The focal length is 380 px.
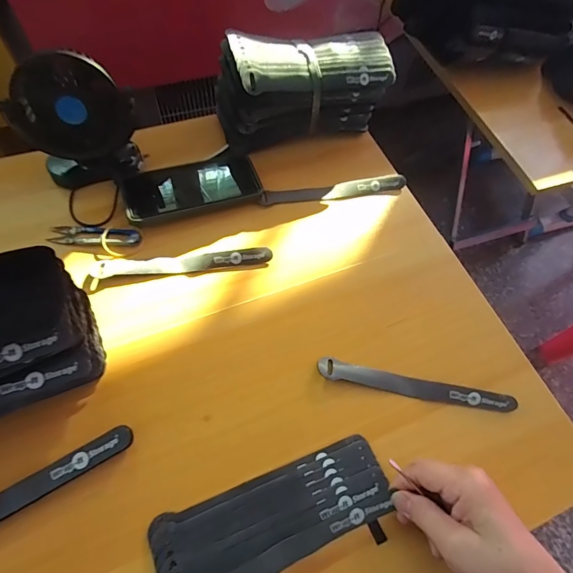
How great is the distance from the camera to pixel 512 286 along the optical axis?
3.608 feet

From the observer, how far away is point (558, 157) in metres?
0.756

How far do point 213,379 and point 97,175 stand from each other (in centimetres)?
29.8

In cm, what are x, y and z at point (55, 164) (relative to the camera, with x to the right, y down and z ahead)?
(-27.6, -14.6, 45.6)

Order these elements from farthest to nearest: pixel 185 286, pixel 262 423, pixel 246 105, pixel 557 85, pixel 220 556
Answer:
pixel 557 85 > pixel 246 105 > pixel 185 286 > pixel 262 423 > pixel 220 556

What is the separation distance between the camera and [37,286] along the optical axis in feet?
0.946

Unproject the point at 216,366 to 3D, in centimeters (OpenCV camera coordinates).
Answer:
(-7.0, 8.0, 37.8)

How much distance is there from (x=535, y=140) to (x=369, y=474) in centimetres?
78.5

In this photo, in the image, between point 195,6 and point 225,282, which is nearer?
point 225,282

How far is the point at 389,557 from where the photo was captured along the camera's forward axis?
317 millimetres

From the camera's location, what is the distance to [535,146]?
801 mm

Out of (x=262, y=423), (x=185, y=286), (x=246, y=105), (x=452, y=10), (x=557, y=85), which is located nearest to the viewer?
(x=262, y=423)

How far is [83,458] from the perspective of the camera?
32.3 centimetres

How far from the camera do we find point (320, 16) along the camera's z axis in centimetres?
85.8

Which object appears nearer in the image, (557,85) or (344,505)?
(344,505)

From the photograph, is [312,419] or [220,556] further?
[312,419]

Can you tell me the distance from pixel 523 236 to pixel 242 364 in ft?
3.597

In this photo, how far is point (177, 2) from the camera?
2.495 ft

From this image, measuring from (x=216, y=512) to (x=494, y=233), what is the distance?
100.2 centimetres

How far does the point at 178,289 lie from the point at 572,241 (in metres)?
1.287

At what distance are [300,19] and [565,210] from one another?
97.4 centimetres

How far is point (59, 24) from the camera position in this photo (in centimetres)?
70.0

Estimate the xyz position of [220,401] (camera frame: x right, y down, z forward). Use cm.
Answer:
(-6.4, 11.1, 36.7)
